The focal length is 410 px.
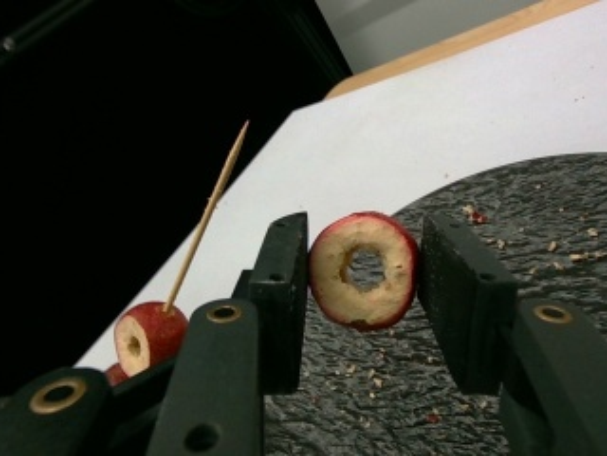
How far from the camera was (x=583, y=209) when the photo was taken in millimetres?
155

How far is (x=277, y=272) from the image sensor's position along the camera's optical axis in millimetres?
79

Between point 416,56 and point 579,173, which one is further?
point 416,56

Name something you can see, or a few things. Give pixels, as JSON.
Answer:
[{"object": "cored fruit ring", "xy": [363, 266]}]

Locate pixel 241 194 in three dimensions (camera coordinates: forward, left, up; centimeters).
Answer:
(50.4, 7.3, 4.0)

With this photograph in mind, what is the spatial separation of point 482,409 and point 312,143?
37.6 centimetres

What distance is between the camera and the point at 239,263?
0.371 m

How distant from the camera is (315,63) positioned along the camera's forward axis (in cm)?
138.7

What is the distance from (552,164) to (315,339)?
0.448 ft

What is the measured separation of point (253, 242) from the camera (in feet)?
1.258

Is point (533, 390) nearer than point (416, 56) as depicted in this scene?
Yes

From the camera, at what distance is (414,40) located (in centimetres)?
148.0

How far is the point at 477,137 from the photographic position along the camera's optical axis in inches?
10.40

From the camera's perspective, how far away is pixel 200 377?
0.187ft

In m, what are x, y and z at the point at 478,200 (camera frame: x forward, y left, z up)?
(0.194, -0.085, 0.013)

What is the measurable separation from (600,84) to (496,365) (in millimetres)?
224

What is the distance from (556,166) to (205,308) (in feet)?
0.546

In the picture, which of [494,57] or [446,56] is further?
[446,56]
